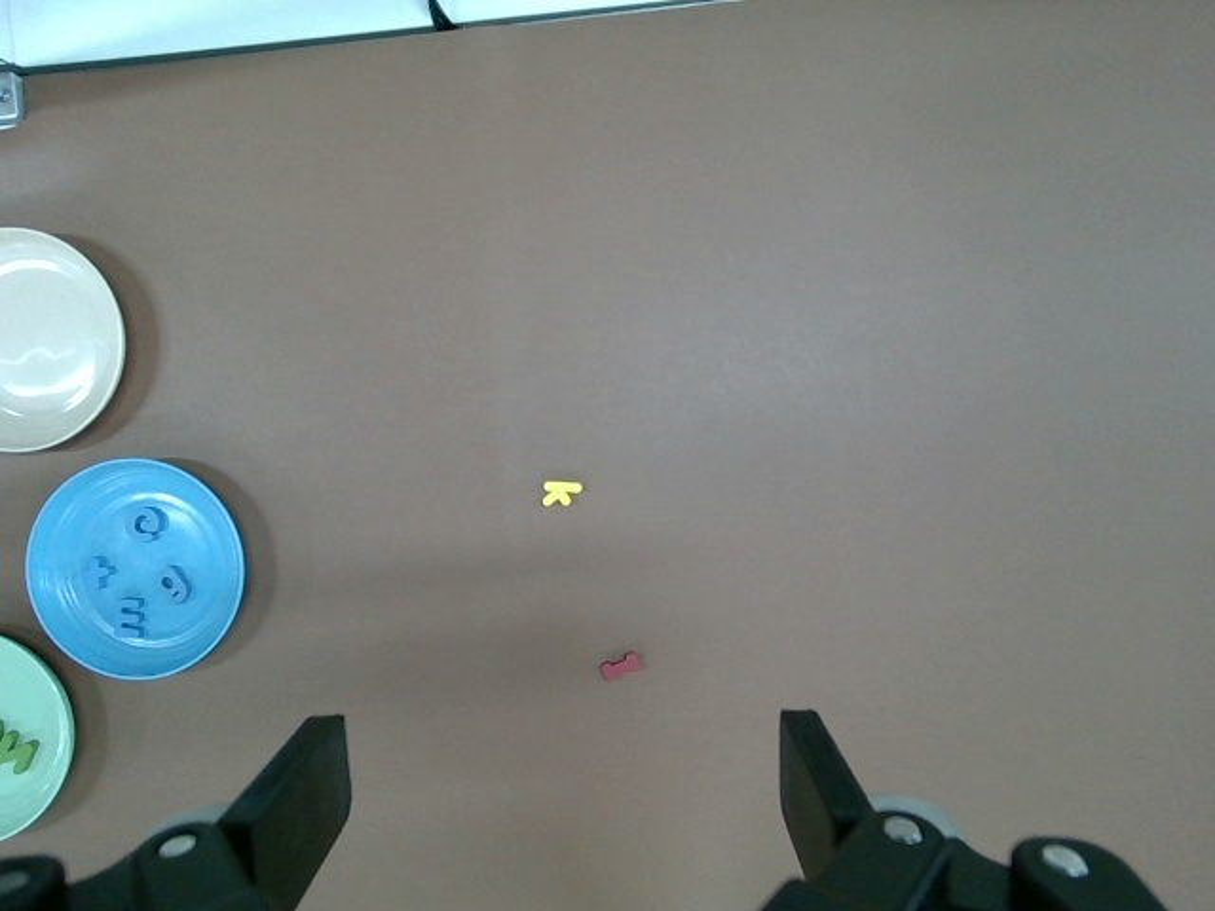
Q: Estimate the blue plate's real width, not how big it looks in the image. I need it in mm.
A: 200 millimetres
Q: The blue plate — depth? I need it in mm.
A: 658 millimetres
